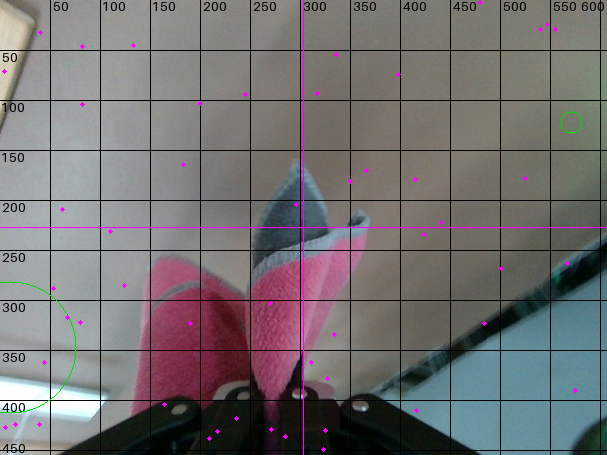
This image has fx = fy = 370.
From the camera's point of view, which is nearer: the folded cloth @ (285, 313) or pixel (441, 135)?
The folded cloth @ (285, 313).
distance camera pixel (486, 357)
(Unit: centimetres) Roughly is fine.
Approximately 80 centimetres.
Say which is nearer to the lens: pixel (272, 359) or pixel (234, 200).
Pixel (272, 359).
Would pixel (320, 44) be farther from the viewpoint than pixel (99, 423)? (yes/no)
No.
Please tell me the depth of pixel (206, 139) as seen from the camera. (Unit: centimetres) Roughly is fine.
Approximately 41 centimetres.
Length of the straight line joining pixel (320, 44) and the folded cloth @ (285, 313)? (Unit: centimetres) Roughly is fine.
Approximately 31 centimetres.
